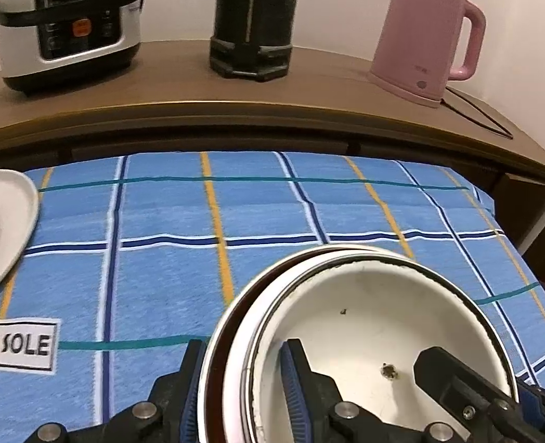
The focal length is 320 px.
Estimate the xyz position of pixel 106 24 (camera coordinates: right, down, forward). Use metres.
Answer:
(-0.190, -0.250, 0.299)

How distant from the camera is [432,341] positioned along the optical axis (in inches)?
4.95

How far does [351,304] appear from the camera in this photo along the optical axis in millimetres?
130

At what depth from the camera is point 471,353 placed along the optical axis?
11.1 centimetres

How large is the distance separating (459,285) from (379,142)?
0.733ft

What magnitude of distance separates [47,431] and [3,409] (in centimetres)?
12.0

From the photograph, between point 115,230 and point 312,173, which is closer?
point 115,230

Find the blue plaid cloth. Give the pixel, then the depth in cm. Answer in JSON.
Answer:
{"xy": [160, 210], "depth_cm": 24.2}

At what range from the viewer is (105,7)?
11.01 inches

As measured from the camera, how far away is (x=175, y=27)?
56.7 centimetres

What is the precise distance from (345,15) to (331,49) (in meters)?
0.10

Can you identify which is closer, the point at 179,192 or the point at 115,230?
the point at 115,230

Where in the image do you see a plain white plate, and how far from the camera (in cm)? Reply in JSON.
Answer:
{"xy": [12, 215], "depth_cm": 21.3}

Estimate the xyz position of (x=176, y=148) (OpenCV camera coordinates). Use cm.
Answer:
(-10.4, -8.2, 33.7)

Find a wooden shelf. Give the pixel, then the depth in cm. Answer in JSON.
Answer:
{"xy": [185, 84], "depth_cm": 35.0}

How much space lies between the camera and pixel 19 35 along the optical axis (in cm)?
23.8

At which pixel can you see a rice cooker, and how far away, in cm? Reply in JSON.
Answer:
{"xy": [66, 16], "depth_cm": 25.3}

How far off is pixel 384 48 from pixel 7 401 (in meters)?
0.64

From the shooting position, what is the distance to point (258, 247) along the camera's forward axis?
234 mm

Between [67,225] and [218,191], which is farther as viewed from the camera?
[218,191]

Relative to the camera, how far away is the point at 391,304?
0.13m

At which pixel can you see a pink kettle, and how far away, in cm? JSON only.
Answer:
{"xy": [425, 32], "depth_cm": 41.5}
